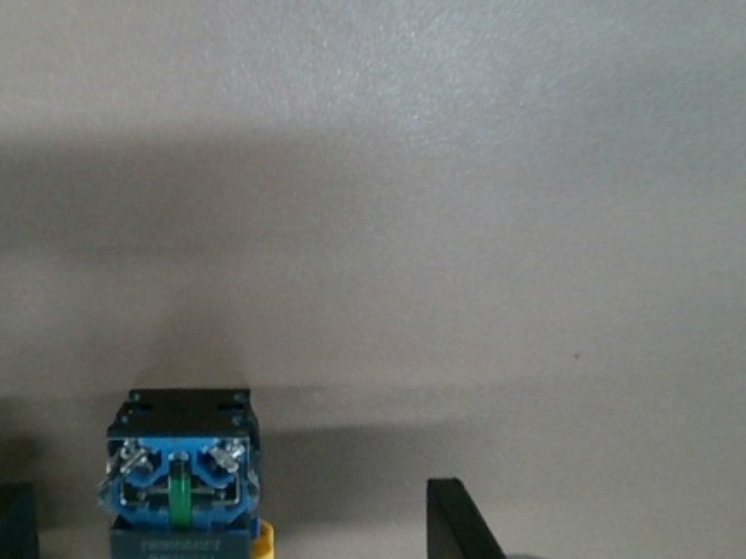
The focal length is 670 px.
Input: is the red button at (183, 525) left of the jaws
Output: yes
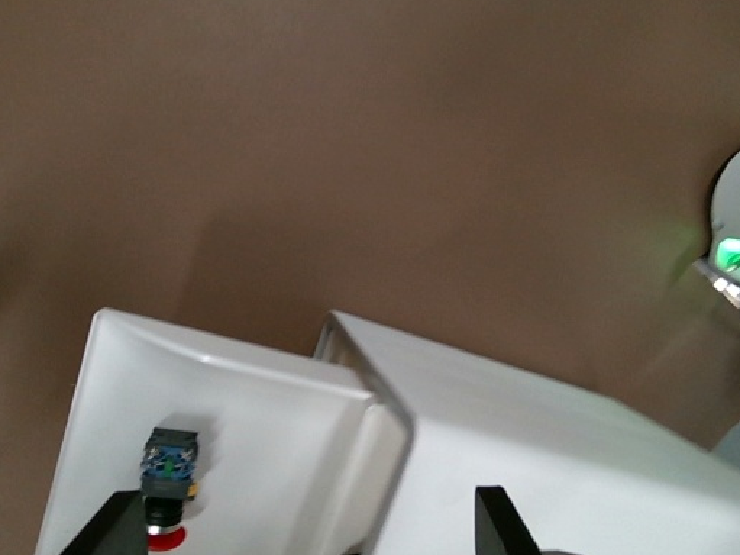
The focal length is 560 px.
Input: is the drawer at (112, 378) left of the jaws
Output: yes
